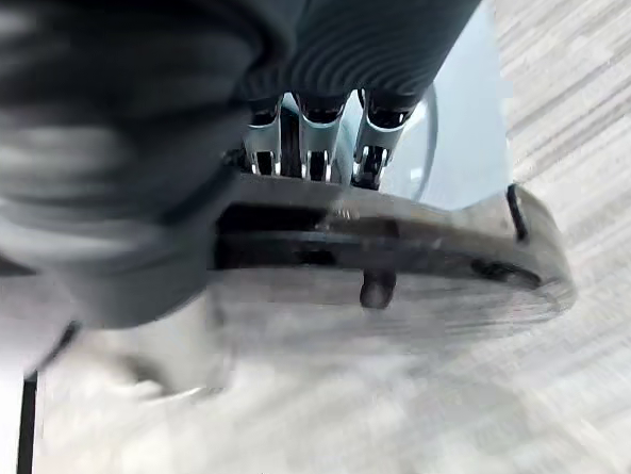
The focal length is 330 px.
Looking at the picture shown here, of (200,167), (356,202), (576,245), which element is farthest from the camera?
(576,245)

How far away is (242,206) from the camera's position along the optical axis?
92 millimetres

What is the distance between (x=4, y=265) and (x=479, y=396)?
22.00 inches

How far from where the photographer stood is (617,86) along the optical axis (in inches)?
20.64

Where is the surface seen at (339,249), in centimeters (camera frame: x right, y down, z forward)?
(0.7, 0.4, 10.4)

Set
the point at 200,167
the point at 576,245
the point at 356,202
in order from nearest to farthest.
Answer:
the point at 200,167 < the point at 356,202 < the point at 576,245

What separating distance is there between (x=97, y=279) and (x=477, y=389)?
0.553 meters

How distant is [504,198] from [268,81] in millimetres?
116

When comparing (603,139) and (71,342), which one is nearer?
(71,342)

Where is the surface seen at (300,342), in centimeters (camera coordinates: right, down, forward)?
(-0.8, 5.8, 18.3)

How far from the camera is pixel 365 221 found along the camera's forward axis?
0.101m

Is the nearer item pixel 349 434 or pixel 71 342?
pixel 71 342

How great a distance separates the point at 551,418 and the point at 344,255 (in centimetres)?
50.7

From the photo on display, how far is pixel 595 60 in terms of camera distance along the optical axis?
21.67 inches

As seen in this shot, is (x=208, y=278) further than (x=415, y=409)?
No

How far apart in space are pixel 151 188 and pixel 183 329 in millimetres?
84

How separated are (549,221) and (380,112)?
9.6 cm

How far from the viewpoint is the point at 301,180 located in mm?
100

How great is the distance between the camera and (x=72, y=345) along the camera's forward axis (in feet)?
0.361

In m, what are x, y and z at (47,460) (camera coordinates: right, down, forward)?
(-0.856, 0.715, 0.988)

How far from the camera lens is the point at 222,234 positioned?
92 mm

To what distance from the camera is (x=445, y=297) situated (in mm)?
171

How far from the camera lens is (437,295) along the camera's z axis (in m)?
0.168
